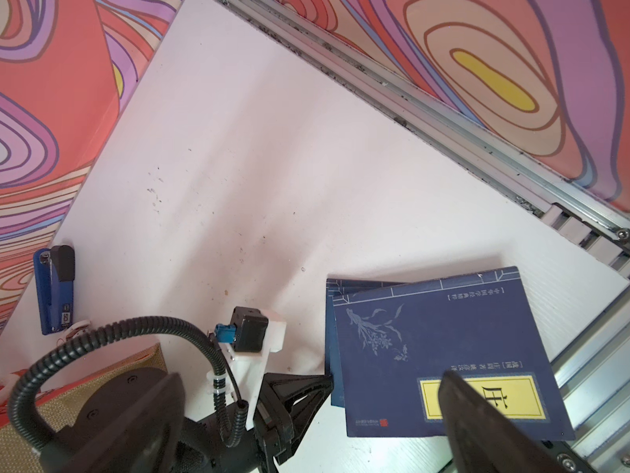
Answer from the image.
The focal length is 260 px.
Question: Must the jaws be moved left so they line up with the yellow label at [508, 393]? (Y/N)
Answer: N

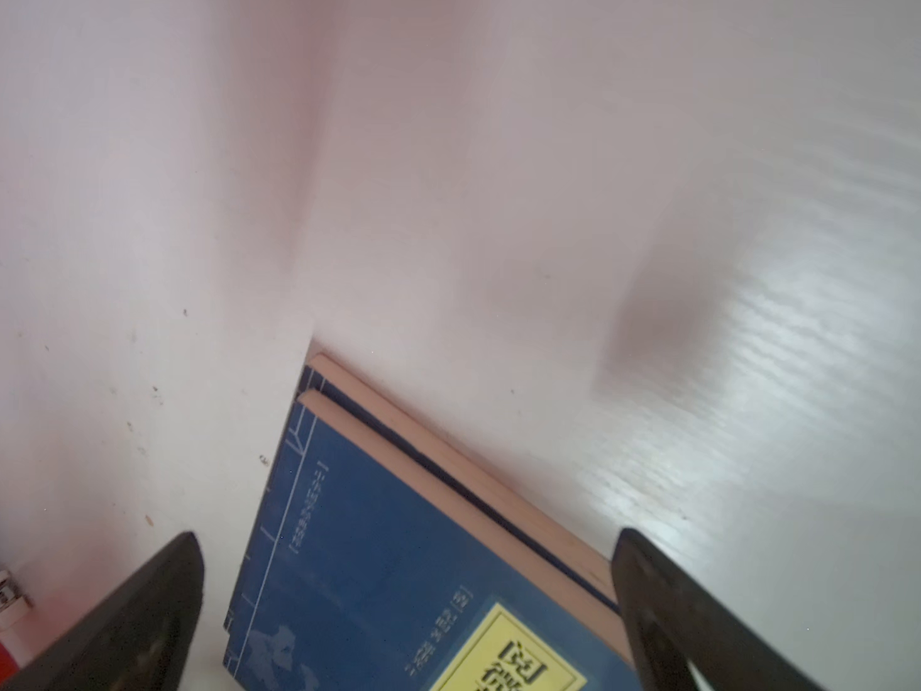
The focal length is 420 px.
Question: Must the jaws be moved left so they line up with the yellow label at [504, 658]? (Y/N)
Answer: N

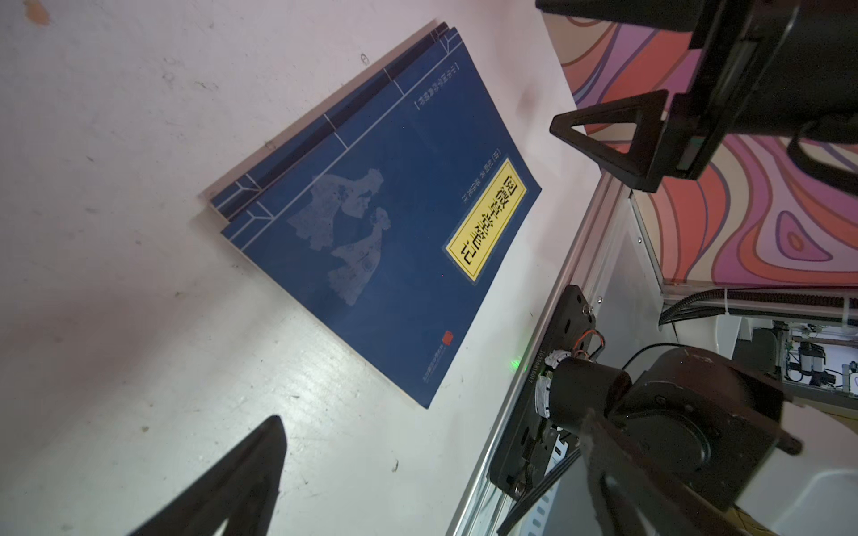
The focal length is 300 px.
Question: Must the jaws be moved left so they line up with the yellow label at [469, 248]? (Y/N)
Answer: N

